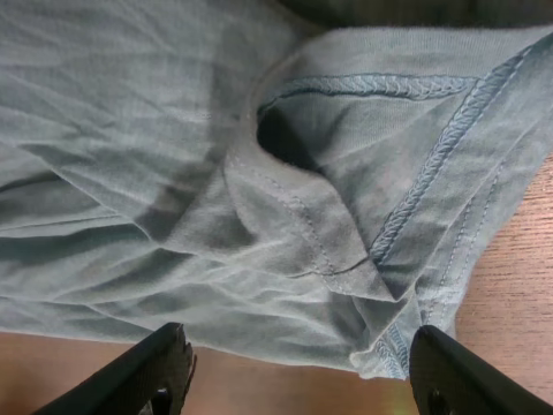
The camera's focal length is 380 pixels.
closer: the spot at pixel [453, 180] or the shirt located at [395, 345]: the spot at pixel [453, 180]
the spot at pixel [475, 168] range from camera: 11.9 cm
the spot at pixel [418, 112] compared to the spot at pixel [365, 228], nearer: the spot at pixel [418, 112]
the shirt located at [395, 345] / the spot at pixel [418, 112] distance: 10.2 cm
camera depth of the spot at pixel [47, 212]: 17.3 cm
